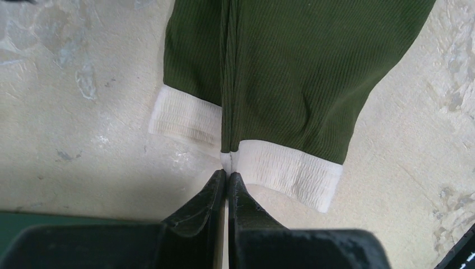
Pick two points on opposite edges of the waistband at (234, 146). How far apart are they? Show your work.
Real size ~ 14.6 cm
Edge pixels: (154, 107), (334, 194)
Size in the image = sqrt((334 - 154)**2 + (194 - 107)**2) = 200 px
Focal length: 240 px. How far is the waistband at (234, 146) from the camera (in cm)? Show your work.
Depth = focal length * real size / size in the image = 240 * 14.6 / 200 = 17.5 cm
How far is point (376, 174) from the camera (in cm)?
21.5
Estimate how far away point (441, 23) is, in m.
0.18
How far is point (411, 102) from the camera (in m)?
0.20
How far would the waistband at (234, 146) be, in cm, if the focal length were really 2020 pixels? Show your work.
Depth = focal length * real size / size in the image = 2020 * 14.6 / 200 = 147.5 cm
